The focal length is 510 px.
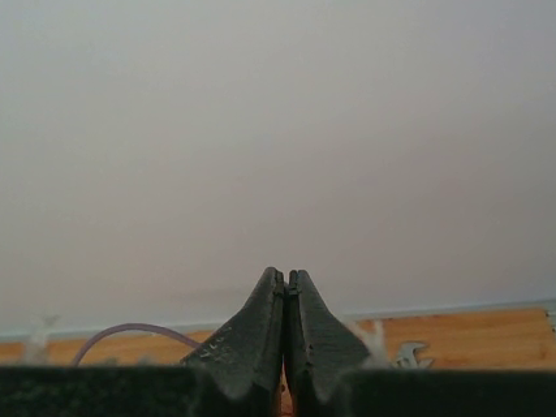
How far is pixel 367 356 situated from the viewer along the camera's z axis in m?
0.086

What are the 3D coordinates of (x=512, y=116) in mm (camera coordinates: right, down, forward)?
(288, -113, 614)

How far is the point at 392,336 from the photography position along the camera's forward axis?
0.762m

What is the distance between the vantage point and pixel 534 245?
72.2 centimetres

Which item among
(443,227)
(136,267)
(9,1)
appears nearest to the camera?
(9,1)

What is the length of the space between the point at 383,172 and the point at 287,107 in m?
0.157

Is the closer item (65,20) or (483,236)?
(65,20)

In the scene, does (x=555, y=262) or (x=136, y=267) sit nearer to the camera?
(x=555, y=262)

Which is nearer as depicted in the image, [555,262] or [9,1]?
[9,1]

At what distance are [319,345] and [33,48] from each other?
0.646m

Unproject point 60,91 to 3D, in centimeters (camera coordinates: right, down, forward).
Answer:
(-27.5, -14.7, 64.7)

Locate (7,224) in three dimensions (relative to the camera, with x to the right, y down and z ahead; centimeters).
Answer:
(-41.9, 2.5, 78.8)

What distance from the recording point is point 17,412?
0.105ft

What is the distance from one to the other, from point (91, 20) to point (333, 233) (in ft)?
1.379

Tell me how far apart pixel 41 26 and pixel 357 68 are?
375 mm

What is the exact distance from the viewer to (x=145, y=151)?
0.688 m

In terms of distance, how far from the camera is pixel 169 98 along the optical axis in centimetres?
63.9

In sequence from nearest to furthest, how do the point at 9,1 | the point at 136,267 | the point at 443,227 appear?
the point at 9,1 < the point at 443,227 < the point at 136,267

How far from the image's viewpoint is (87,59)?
0.618 meters

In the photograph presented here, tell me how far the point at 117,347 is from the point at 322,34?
1.988 feet

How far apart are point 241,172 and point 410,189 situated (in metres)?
0.232

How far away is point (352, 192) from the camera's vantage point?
69.8cm

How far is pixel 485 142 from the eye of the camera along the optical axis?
637mm
